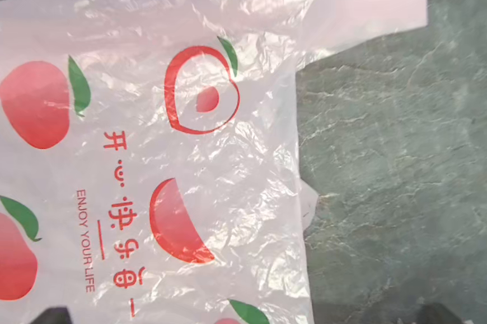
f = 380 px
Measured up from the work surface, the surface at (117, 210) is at 0.021 m.
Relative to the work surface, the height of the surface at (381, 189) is 0.000 m.
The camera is 0.304 m above the work surface.
